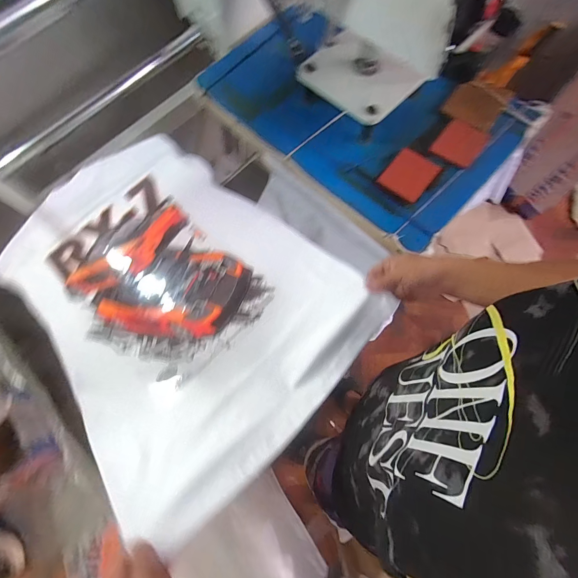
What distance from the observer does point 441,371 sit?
30.8cm

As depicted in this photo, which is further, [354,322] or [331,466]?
[331,466]

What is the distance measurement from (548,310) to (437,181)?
416mm

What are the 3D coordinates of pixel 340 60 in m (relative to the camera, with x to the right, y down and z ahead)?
(0.097, -0.432, 0.598)

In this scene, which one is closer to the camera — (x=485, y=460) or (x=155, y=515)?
(x=485, y=460)

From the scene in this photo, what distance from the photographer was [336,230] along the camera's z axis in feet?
2.257

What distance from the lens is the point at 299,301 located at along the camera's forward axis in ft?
1.821

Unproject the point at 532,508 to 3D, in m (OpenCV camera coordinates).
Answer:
(0.131, 0.118, 0.166)

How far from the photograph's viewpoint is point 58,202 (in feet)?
2.185

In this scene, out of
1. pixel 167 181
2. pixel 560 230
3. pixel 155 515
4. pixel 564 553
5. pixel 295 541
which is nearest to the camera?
pixel 564 553

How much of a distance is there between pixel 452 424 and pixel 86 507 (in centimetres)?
70.6

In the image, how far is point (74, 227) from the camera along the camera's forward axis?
64.2 centimetres

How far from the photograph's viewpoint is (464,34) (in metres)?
0.427

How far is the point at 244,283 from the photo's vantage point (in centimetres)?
58.4

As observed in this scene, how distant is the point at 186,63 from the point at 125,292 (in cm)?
70.2

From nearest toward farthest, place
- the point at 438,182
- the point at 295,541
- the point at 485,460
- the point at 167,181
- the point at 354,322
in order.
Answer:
1. the point at 485,460
2. the point at 354,322
3. the point at 438,182
4. the point at 167,181
5. the point at 295,541

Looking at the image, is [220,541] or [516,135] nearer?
[516,135]

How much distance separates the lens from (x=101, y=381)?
20.90 inches

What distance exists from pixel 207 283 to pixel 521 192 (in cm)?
167.5

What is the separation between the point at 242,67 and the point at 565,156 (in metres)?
1.353

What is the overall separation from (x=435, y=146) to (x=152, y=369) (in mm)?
663

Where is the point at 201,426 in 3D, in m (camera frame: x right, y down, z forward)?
(-0.134, 0.210, 0.470)

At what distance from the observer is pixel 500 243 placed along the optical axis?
1600mm
